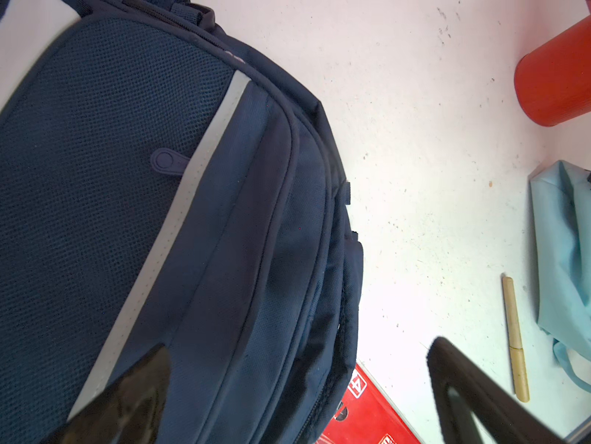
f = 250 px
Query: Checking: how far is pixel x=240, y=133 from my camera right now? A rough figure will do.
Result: about 151 millimetres
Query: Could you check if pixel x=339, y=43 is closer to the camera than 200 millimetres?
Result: no
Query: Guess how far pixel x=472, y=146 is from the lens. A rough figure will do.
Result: about 332 millimetres
